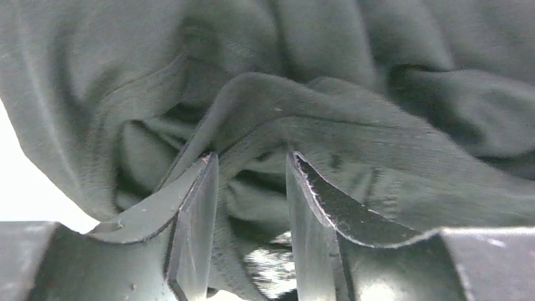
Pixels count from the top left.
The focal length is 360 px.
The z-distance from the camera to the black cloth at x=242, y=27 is 13.6 centimetres.
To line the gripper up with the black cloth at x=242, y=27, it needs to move 0.4 centimetres left.
